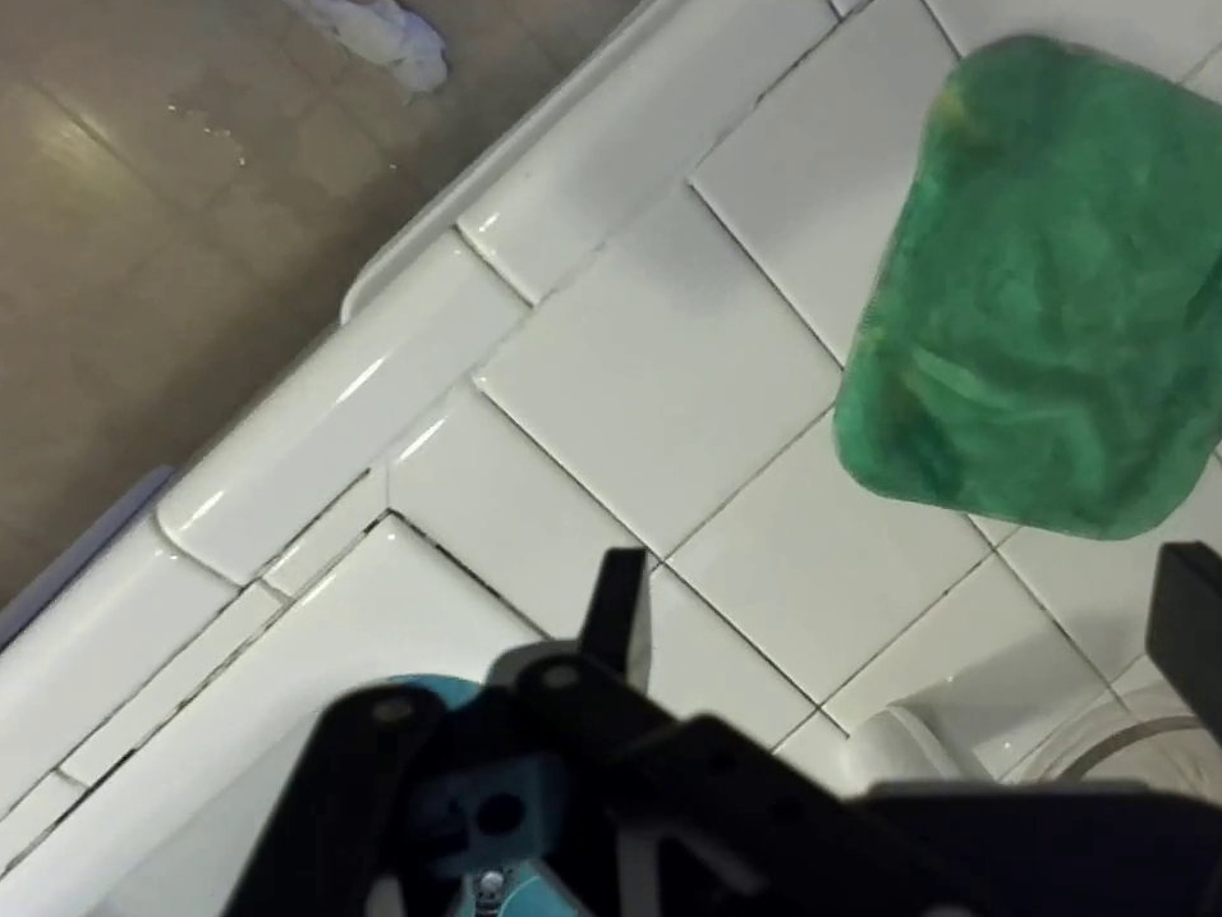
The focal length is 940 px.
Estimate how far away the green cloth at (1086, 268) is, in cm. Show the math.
Physical size ≈ 19.5 cm
Edge pixels: (1004, 518), (1151, 73)
Size in the image = √((1151 - 1004)² + (518 - 73)²) = 469 px
Depth = focal length · physical size / size in the image = 940 · 19.5 / 469 = 39.1 cm
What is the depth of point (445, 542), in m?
0.378
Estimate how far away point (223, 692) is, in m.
0.380
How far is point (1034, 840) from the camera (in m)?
0.089
